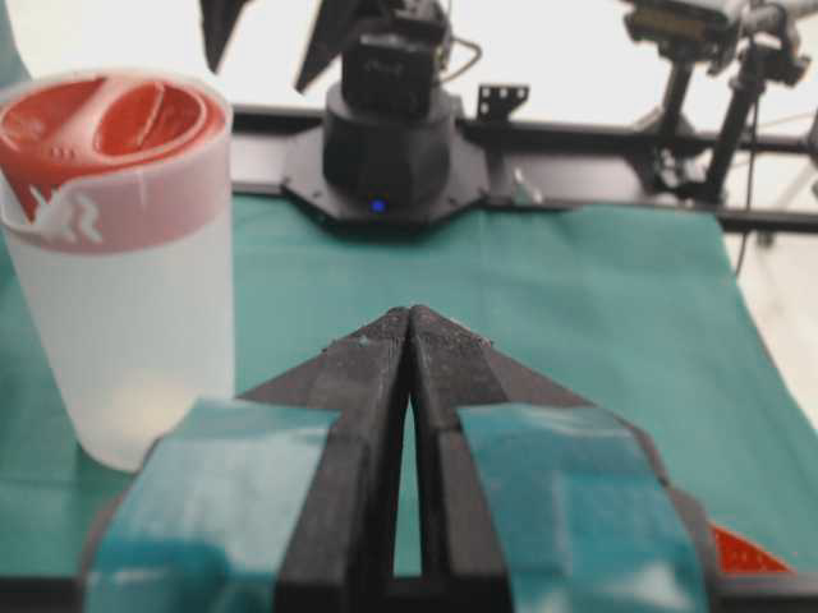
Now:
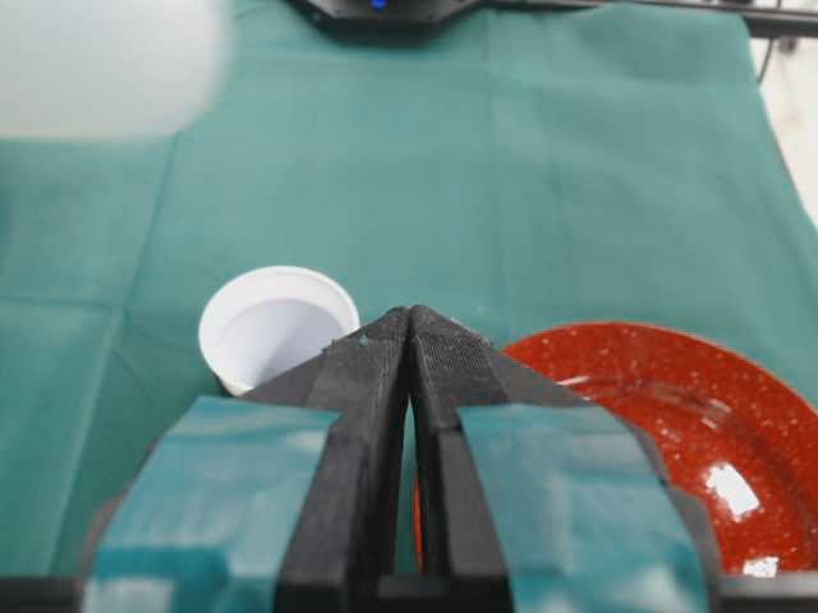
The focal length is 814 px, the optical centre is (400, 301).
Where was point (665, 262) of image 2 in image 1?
[656, 444]
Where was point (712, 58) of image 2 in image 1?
[690, 253]
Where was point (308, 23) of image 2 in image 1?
[313, 224]
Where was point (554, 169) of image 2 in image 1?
[544, 355]
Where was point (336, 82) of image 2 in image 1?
[338, 275]
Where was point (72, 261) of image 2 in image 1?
[77, 442]
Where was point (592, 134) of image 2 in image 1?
[580, 323]
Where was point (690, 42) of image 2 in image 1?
[668, 239]
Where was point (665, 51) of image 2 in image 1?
[645, 247]
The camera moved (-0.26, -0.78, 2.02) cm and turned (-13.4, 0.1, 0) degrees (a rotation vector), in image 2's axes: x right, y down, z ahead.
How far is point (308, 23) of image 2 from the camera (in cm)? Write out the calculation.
Same point in image 1: (313, 224)
Lens distortion: small
With the camera's turn undone = (313, 224) rotated by (13.4, -0.1, 0) degrees = (307, 24)
Disparity in x = 307 − 308 = -1 px, too small to triangulate
Depth ≈ 68.7 cm
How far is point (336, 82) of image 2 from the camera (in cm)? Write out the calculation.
Same point in image 1: (338, 275)
Lens distortion: small
With the camera's turn undone = (338, 275) rotated by (13.4, -0.1, 0) degrees = (334, 79)
Disparity in y = 79 − 82 = -3 px, too small to triangulate
Depth ≈ 64.5 cm
